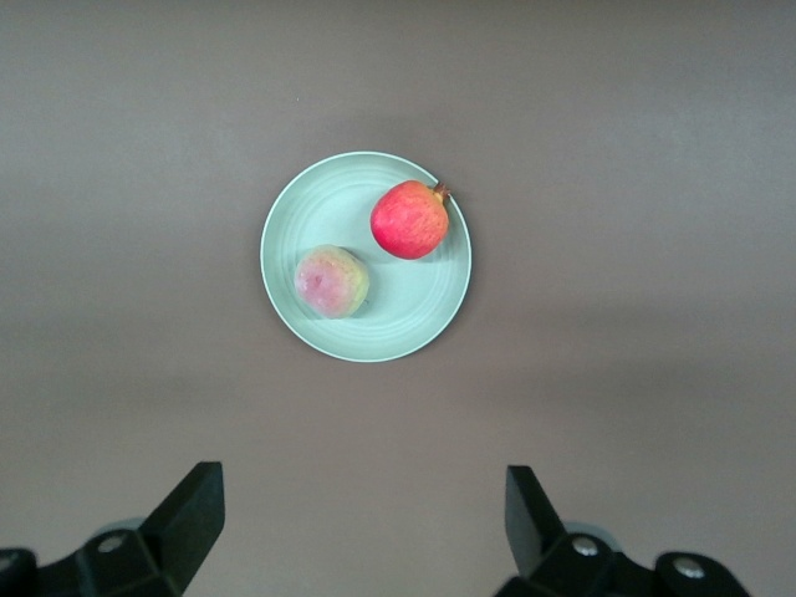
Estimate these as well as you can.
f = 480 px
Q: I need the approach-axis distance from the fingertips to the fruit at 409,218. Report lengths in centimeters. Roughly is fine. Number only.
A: 31
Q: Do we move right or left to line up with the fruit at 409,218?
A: right
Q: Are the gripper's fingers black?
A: Yes, the gripper's fingers are black.
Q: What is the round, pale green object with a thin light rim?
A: It is a plate.
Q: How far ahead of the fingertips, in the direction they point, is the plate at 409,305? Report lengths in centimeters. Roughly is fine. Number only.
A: 38
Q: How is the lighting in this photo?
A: Soft and slightly dim
